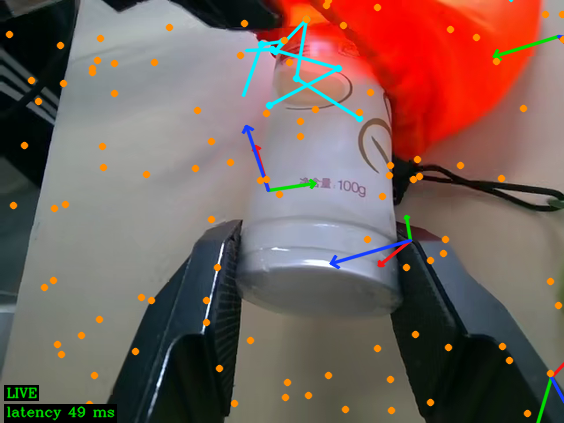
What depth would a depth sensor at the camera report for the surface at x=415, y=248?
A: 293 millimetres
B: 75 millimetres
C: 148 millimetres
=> B
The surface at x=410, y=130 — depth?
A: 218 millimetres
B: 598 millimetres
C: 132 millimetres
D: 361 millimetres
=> C
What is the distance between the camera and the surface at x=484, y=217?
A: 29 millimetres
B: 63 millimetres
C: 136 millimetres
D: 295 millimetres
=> C
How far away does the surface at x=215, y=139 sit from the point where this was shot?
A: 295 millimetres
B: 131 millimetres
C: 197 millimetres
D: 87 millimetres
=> C
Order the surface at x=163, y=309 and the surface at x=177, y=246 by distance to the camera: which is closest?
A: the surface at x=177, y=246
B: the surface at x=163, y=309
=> B
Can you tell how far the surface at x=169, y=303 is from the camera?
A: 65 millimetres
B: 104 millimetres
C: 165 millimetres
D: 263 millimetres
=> A
